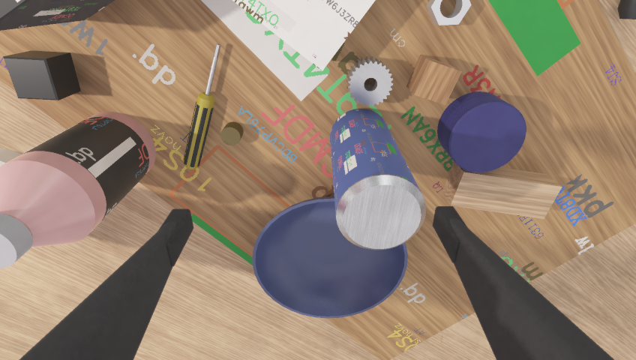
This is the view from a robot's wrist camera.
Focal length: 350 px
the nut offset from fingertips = Right: 10.5 centimeters, then up: 6.1 centimeters, then forward: 17.6 centimeters.
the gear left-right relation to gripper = Right.
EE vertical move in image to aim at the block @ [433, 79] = Up.
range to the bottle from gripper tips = 18.4 centimeters.
